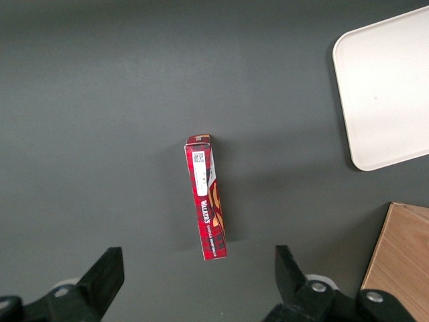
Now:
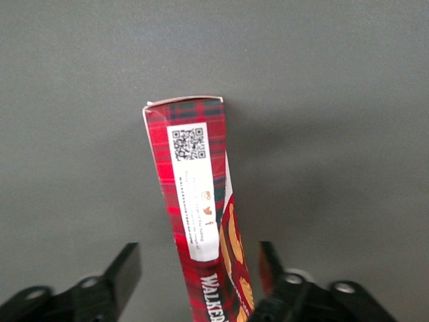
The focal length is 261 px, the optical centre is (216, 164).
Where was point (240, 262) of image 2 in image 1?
[217, 207]
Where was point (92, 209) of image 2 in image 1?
[150, 183]
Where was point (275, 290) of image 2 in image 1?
on the gripper
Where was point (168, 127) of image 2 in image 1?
[192, 152]
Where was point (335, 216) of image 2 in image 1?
[264, 190]
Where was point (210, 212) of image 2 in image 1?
[204, 179]
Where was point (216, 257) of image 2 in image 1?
[205, 194]
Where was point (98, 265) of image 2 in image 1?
[150, 211]
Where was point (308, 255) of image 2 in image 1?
[252, 209]
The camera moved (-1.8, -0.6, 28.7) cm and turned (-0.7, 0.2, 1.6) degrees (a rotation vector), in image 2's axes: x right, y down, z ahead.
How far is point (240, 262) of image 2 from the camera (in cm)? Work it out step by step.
In image 1: (217, 207)
Lens distortion: small
Without the rotation = (217, 207) rotated by (0.7, -0.2, -1.6) degrees = (217, 204)
Disparity in y = 204 - 262 = -58 px
Pixels from centre = 204 - 164 = 40 px
Depth = (focal length * move down - pixels from centre * move ahead) / disparity = (261 * (-0.6) - 40 * 28.7) / (-58) = (-156.6 - 1148) / (-58) = -1304.6 / (-58) = 22.5 cm
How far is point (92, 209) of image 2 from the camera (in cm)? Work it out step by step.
In image 1: (150, 183)
Lens distortion: small
Without the rotation = (150, 183) rotated by (0.7, -0.2, -1.6) degrees = (150, 182)
Disparity in x = 150 - 92 = 58 px
Pixels from centre = 150 - 216 = -66 px
Depth = (focal length * move right - pixels from centre * move ahead) / disparity = (261 * (-1.8) - (-66) * 28.7) / 58 = (-469.8 - (-1894.2)) / 58 = 1424.4 / 58 = 24.6 cm
